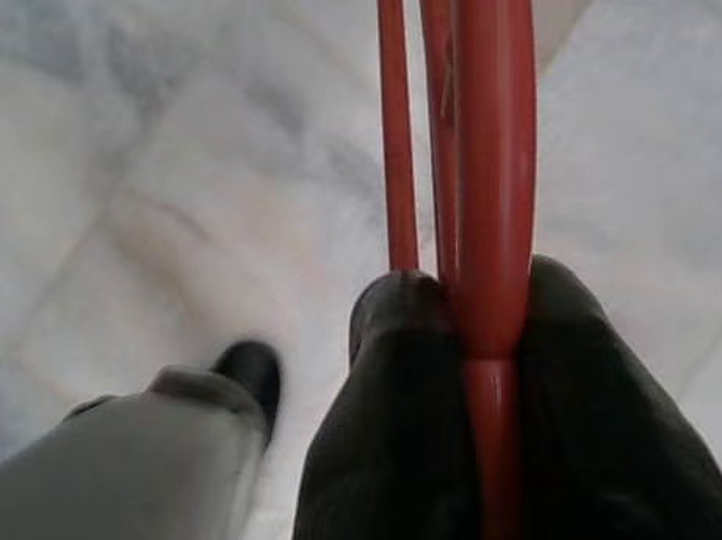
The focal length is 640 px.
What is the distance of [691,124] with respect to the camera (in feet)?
2.315

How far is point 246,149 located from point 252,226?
0.078m

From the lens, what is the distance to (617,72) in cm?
69.8

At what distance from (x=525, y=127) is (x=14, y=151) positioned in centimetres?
66.8

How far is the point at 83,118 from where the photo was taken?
2.078ft

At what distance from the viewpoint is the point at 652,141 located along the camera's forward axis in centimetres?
69.9

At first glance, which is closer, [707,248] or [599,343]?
[599,343]

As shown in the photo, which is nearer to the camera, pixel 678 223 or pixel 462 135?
pixel 462 135

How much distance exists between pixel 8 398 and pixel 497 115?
2.186ft

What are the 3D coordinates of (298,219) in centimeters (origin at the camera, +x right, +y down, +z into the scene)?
(-6.3, -5.0, 64.8)

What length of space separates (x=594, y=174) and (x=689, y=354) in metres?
0.228

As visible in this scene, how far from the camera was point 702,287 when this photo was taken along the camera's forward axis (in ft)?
2.290

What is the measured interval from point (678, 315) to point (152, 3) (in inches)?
25.41

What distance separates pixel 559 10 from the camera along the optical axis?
69.4 centimetres

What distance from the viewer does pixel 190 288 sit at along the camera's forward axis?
0.635 m

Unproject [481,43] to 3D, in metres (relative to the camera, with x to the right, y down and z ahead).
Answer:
(0.013, -0.024, 0.068)

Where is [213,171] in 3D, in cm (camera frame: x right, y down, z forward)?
(-14.7, -9.8, 64.2)

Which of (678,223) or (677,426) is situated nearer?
(677,426)

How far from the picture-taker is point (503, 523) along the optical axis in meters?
0.064

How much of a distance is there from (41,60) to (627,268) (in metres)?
0.641

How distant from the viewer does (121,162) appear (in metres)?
0.635
